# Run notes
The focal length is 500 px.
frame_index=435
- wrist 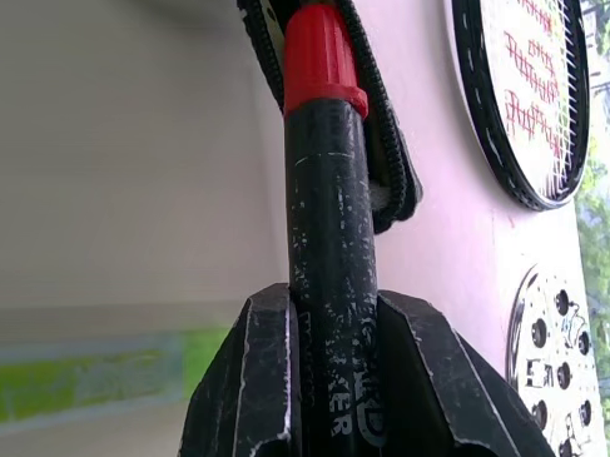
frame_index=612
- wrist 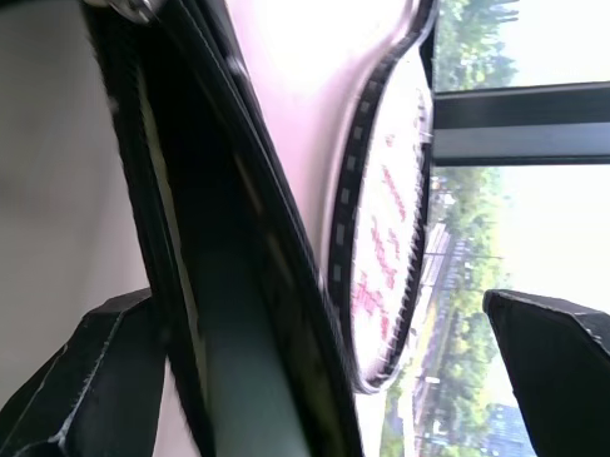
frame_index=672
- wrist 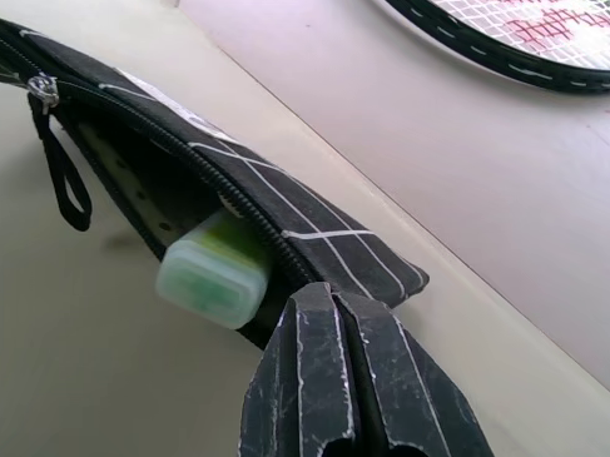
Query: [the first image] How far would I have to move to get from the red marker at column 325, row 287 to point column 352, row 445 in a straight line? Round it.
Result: 3cm
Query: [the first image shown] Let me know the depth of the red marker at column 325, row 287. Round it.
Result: 9cm
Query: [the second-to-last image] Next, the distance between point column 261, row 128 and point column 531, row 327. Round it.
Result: 6cm
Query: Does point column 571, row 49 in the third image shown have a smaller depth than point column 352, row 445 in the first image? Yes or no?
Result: No
